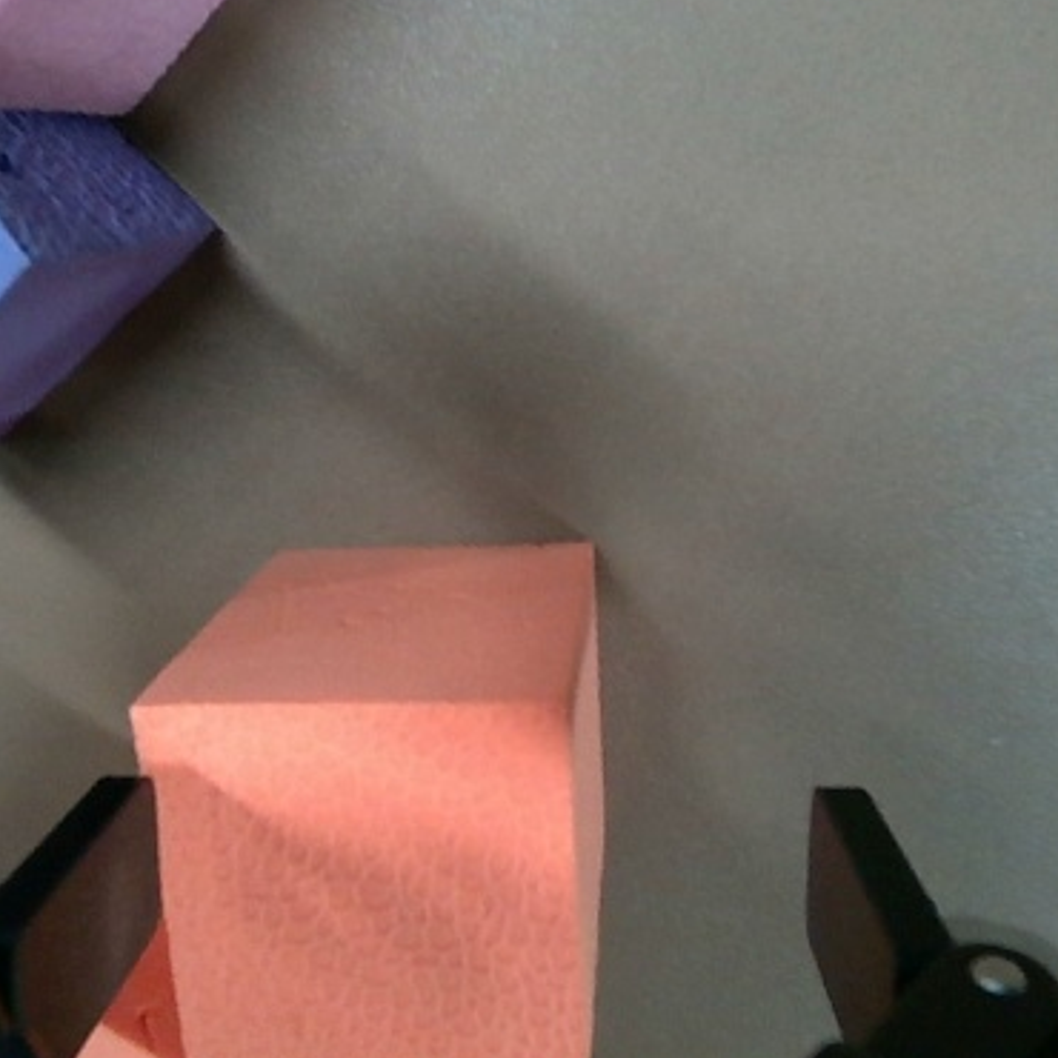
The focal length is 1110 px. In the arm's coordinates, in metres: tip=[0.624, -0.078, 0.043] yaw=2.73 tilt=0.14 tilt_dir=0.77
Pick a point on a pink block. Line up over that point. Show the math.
Pink block: pixel (370, 747)
Going straight down, the gripper lands at: (485, 842)
Error right in the image ≈ -0.013 m
Error up in the image ≈ 0.023 m
Image right, in the arm's axes = (cos(yaw), sin(yaw)) = (cos(2.73), sin(2.73)) = (-0.916, 0.400)
Image up, in the arm's axes = (-sin(yaw), cos(yaw)) = (-0.400, -0.916)
Move = error right * image right + error up * image up = -0.013 * (-0.916, 0.400) + 0.023 * (-0.400, -0.916) = (0.003, -0.026) m
Target = tip + move = (0.624, -0.078) + (0.003, -0.026) = (0.627, -0.104) m
Distance to move = sqrt(0.003^2 + (-0.026)^2) = 0.026 m
Lined up before the move (within 0.02 m)? 0.026 >= 0.02, so no
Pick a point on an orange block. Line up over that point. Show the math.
Orange block: pixel (130, 1056)
Going straight down, the gripper lands at: (485, 842)
Error right in the image ≈ -0.055 m
Error up in the image ≈ -0.033 m
Image right, in the arm's axes = (cos(yaw), sin(yaw)) = (cos(2.73), sin(2.73)) = (-0.916, 0.400)
Image up, in the arm's axes = (-sin(yaw), cos(yaw)) = (-0.400, -0.916)
Move = error right * image right + error up * image up = -0.055 * (-0.916, 0.400) + (-0.033) * (-0.400, -0.916) = (0.064, 0.008) m
Target = tip + move = (0.624, -0.078) + (0.064, 0.008) = (0.688, -0.070) m
Distance to move = sqrt(0.064^2 + 0.008^2) = 0.064 m
Lined up before the move (within 0.02 m)? 0.064 >= 0.02, so no
